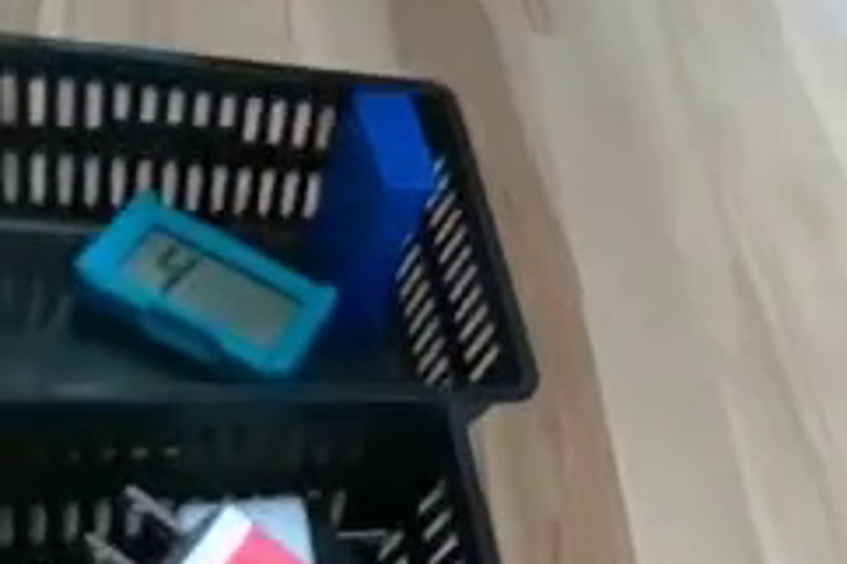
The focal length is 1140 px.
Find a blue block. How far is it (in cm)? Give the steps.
Pixel: (379, 180)
Edges: (340, 334), (402, 93)
Size in the image = √((402 − 340)² + (334 − 93)²) = 249 px
True size ≈ 6.8 cm
Depth = focal length × true size ÷ size in the image = 1140 × 6.8 ÷ 249 = 31.1 cm
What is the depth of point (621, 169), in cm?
41.9
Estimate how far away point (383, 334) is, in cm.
32.8
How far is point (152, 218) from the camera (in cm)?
30.6
